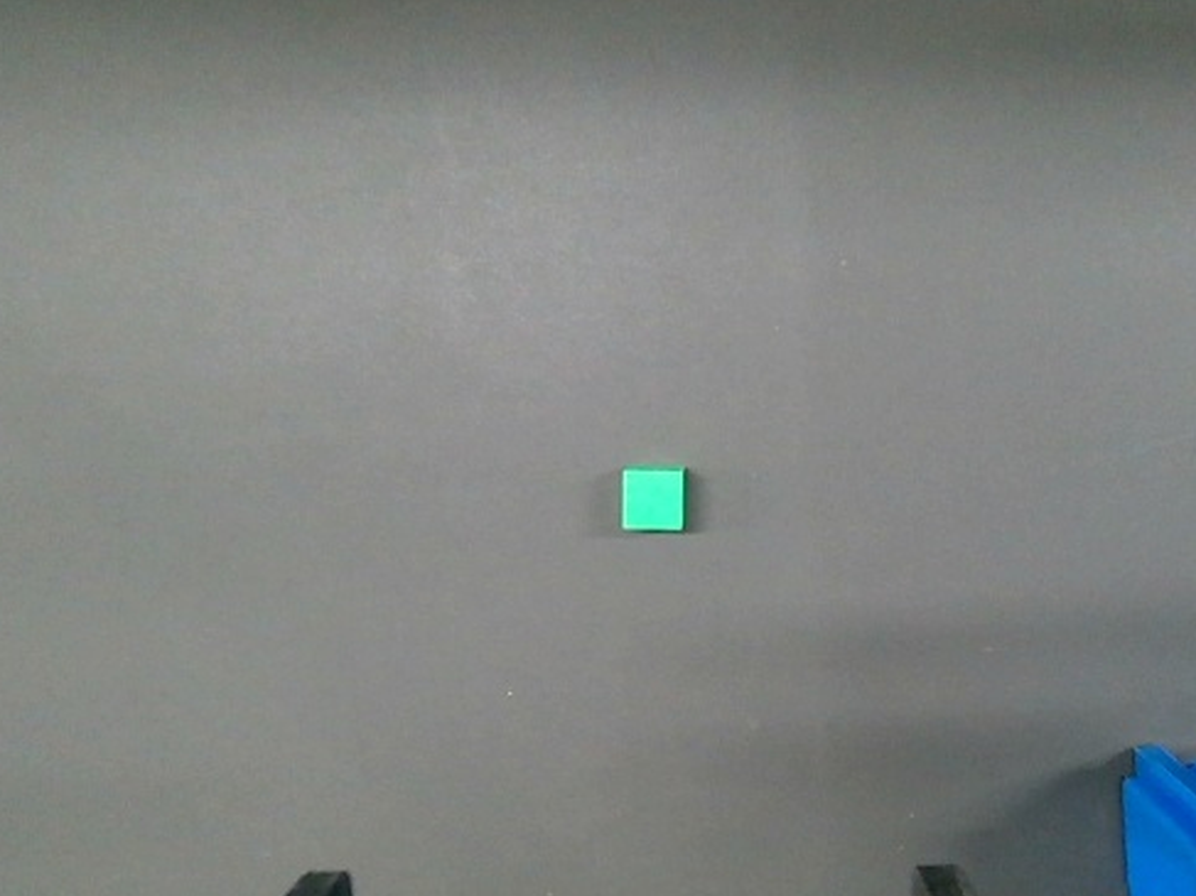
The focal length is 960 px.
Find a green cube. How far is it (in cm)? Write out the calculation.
Pixel: (654, 489)
Edges: (654, 467), (654, 531)
Size in pixels = 531 - 467 = 64 px
True size ≈ 3.8 cm
Distance = focal length × true size / size in pixels = 960 × 3.8 / 64 = 57.0 cm
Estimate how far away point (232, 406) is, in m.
0.587
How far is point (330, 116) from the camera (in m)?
0.553
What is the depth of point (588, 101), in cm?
54.8
